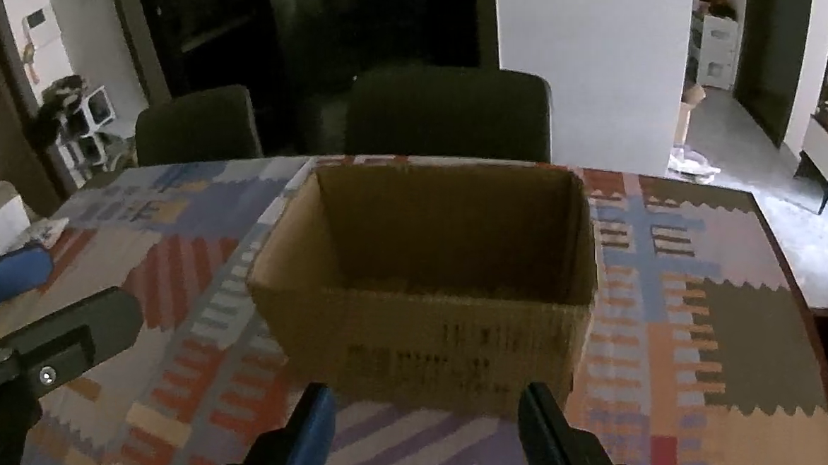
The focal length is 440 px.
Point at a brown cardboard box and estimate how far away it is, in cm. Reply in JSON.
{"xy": [379, 250], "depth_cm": 43.3}
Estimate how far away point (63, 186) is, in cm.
169.6
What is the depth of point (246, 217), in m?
0.62
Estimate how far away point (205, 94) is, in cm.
80.9
